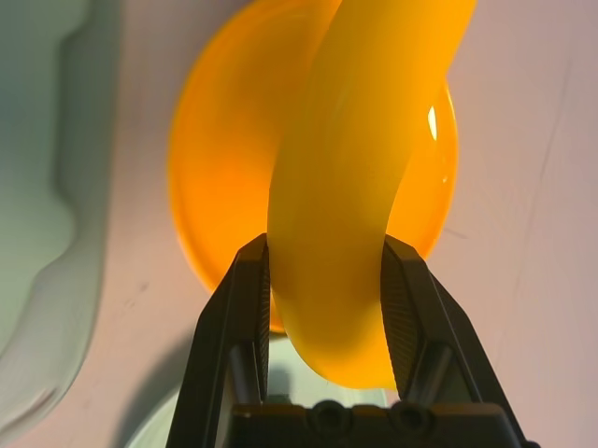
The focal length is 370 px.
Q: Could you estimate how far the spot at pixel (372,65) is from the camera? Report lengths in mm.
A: 89 mm.
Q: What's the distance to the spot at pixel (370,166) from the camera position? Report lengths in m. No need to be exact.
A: 0.10 m.
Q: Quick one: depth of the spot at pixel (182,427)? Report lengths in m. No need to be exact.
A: 0.06 m.
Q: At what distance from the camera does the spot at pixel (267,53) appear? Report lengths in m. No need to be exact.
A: 0.18 m.
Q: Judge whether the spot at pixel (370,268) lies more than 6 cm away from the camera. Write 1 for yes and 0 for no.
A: 1
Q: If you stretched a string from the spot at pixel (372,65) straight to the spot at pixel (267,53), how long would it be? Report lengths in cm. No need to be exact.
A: 11 cm.
